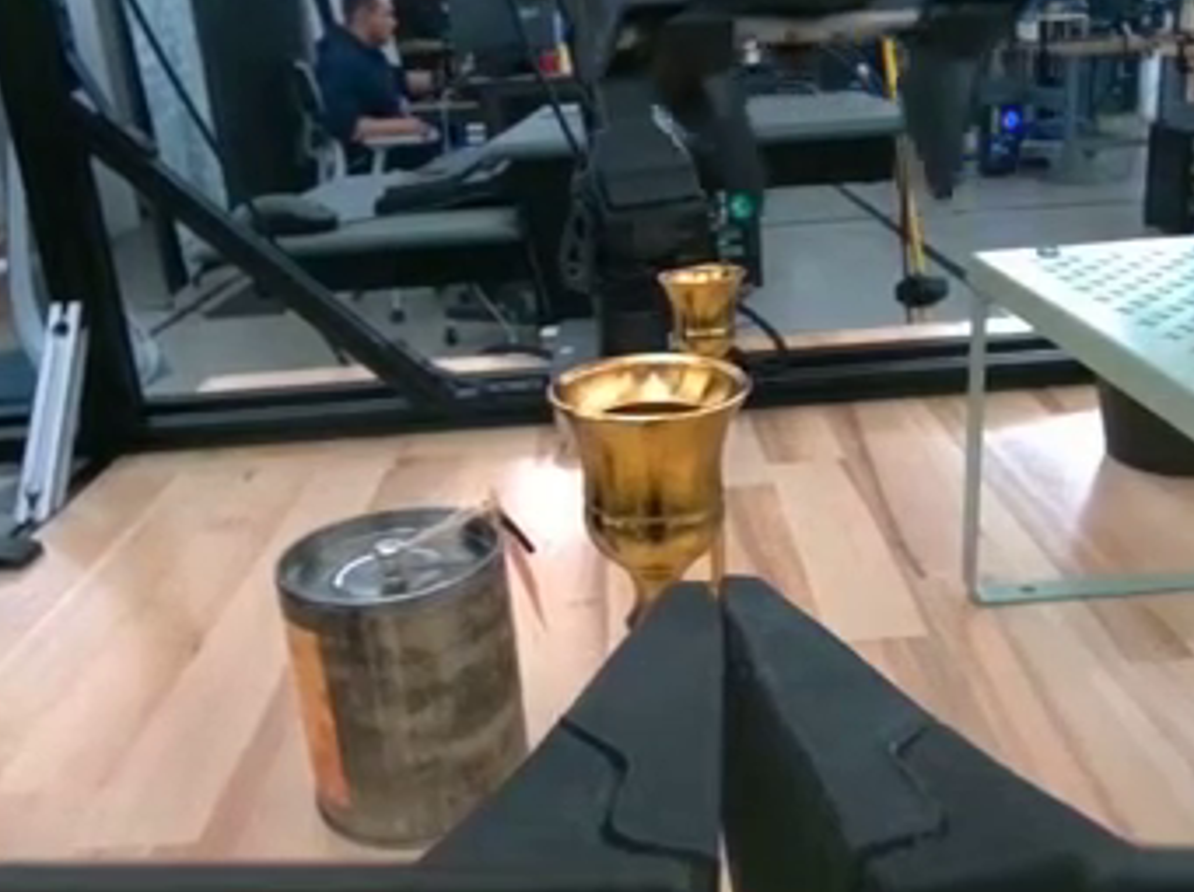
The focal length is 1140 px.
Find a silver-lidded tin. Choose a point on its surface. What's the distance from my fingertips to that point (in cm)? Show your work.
Where the fingertips would meet: pixel (721, 628), depth ~ 10.9 cm
Silver-lidded tin: pixel (393, 578), depth ~ 35.2 cm
Forward = object depth - fingertip depth = 35.2 - 10.9 = 24.3 cm
Right of the fingertips ~ -7.7 cm
Down from the fingertips ~ 2.6 cm
Straight-line distance = sqrt(forward**2 + right**2 + down**2) = sqrt(24.3**2 + (-7.7)**2 + 2.6**2) = 25.6 cm
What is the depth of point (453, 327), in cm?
120.6
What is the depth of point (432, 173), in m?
1.357
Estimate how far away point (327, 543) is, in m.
0.374
